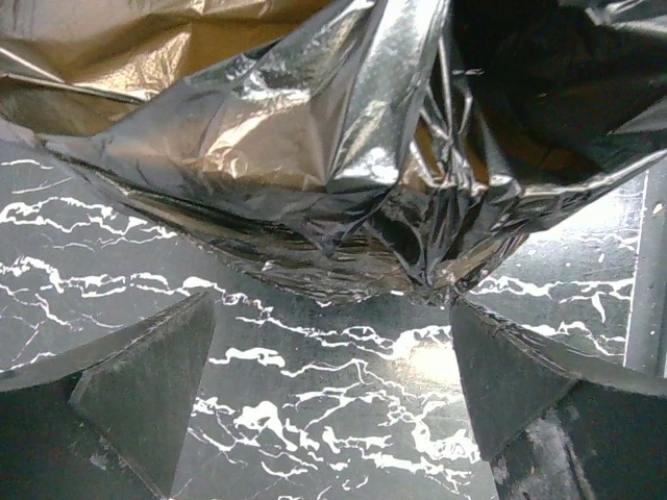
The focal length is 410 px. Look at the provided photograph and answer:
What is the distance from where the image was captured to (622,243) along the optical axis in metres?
0.324

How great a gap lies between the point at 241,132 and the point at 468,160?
0.045 metres

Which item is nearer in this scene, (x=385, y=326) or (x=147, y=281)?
(x=385, y=326)

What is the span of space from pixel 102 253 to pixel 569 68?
39.2 cm

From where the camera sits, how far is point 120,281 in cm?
37.1

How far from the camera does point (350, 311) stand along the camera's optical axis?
347 millimetres

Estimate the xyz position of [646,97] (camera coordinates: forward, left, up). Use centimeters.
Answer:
(7.9, -6.1, 3.1)

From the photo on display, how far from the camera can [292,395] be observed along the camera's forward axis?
0.352 m

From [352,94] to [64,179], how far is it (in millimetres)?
401

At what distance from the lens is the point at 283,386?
1.157ft

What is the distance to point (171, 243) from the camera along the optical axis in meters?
0.366

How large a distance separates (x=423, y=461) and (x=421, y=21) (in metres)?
0.348

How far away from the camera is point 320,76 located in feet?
0.261

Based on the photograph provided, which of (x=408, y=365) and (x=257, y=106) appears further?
(x=408, y=365)

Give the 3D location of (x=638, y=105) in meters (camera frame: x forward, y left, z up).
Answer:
(0.080, -0.060, 0.030)

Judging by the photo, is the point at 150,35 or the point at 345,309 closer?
the point at 150,35

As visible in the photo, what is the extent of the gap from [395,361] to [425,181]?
11.33 inches

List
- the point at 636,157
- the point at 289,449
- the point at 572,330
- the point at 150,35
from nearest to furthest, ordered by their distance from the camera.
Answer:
the point at 636,157, the point at 150,35, the point at 572,330, the point at 289,449

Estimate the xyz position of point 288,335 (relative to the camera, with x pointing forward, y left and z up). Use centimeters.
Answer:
(35.3, 4.1, -7.1)

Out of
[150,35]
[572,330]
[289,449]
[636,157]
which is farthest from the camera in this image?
[289,449]

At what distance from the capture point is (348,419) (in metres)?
0.346

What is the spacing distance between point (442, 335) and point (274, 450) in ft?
0.578

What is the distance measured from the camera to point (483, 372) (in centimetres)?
11.7
